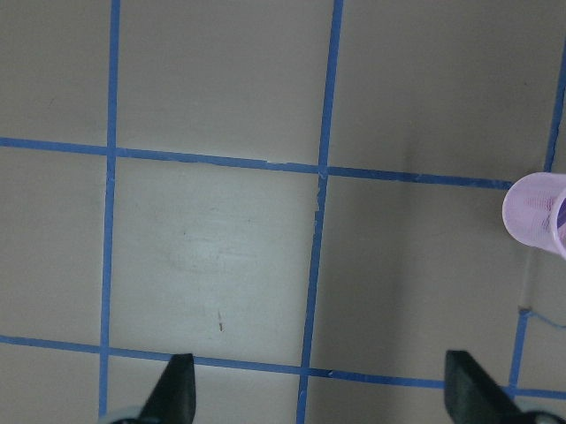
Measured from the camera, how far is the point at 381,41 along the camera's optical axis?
0.44 m

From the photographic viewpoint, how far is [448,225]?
1.500ft

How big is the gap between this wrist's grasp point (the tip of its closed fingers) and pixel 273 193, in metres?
0.31

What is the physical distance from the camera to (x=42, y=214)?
1.570 feet

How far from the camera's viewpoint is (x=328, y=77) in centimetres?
44.4

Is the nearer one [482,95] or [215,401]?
[482,95]

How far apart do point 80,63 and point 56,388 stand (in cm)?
39.1

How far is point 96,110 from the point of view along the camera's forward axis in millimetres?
461

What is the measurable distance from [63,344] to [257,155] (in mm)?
330

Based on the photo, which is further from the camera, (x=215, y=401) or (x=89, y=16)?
(x=215, y=401)

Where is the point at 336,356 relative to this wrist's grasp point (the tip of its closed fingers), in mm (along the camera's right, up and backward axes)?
(48, -111, -322)

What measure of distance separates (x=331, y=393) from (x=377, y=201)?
0.23 m

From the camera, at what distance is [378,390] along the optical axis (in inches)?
19.09

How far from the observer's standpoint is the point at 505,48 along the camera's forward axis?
0.43 metres

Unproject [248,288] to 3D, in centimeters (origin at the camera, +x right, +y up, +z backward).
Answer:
(-4.2, -8.7, -47.8)

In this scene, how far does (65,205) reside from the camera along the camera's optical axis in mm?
476

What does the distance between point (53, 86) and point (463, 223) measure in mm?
485

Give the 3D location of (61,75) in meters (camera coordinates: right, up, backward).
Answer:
(-0.251, 0.155, -0.459)

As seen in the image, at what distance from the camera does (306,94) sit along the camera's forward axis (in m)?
0.45

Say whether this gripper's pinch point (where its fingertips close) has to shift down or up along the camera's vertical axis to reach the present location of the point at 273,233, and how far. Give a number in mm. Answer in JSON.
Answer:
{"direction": "up", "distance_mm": 35}

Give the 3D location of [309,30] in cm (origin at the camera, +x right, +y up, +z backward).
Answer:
(2.6, 19.7, -43.9)

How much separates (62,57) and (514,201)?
0.52 metres

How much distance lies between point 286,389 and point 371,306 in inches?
5.68

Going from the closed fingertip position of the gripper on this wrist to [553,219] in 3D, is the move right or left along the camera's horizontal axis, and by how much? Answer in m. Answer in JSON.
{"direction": "right", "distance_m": 0.218}

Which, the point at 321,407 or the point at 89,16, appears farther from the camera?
the point at 321,407
